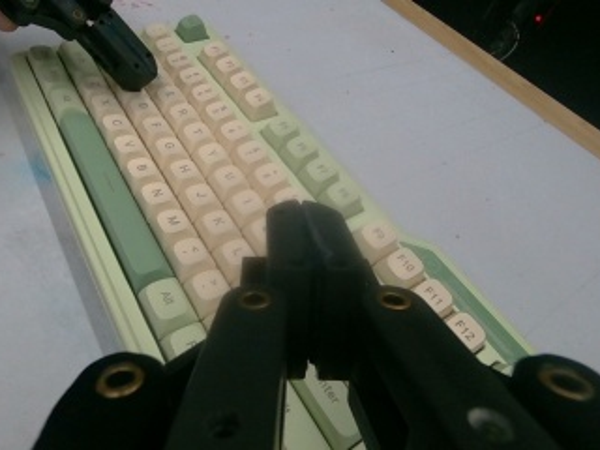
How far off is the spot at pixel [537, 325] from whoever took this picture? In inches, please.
9.5
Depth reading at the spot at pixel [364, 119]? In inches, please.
13.0
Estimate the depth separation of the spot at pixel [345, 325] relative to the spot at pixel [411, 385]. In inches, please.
1.0
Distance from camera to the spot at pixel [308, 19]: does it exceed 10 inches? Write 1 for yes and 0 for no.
1
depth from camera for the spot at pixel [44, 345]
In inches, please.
6.5
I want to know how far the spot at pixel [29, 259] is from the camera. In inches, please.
7.3
